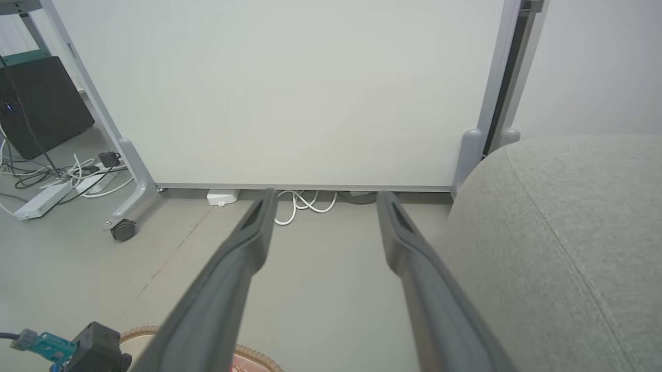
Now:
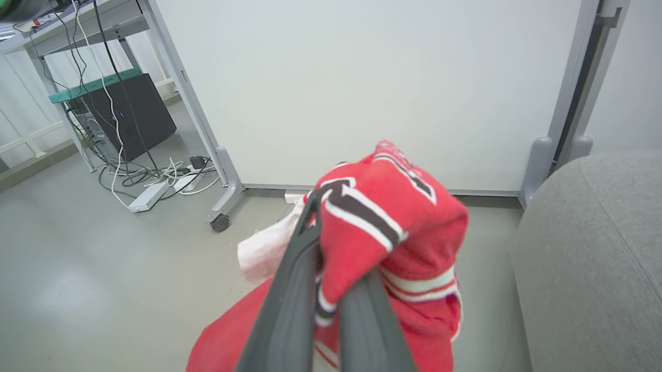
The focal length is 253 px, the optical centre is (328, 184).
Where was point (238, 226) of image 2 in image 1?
[147, 233]
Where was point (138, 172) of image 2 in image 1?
[38, 171]
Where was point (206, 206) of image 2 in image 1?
[109, 211]
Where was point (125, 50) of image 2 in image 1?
[28, 28]
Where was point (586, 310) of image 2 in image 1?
[515, 327]
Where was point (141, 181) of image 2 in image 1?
[39, 182]
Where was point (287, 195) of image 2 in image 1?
[210, 196]
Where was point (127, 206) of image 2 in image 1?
[12, 213]
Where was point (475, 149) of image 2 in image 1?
[406, 141]
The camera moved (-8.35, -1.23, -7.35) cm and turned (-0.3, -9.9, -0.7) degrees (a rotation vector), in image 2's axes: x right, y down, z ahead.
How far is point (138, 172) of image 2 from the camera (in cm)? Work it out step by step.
Match in image 1: (38, 171)
Lens distortion: too large to triangulate
Depth by eye ≈ 147.6 cm
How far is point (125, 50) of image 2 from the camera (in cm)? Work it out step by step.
Match in image 1: (28, 28)
Lens distortion: too large to triangulate
Depth by eye ≈ 174.8 cm
